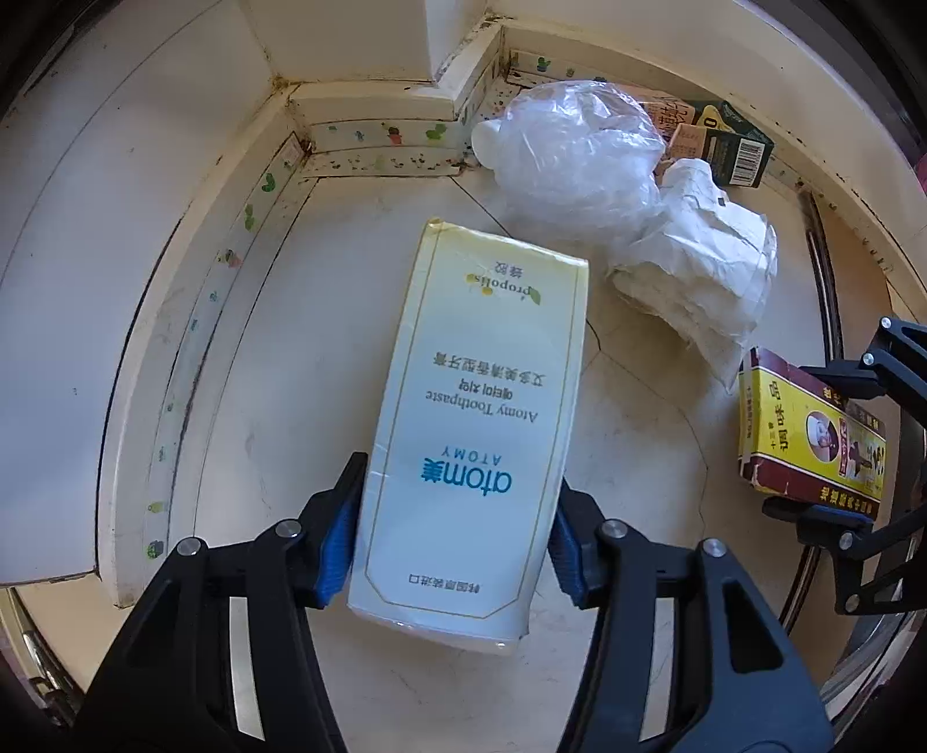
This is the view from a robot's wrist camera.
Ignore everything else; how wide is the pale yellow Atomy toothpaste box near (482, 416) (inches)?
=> Best guess: 2.1 in.
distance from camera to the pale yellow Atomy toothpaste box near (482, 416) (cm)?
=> Roughly 9.5 cm.
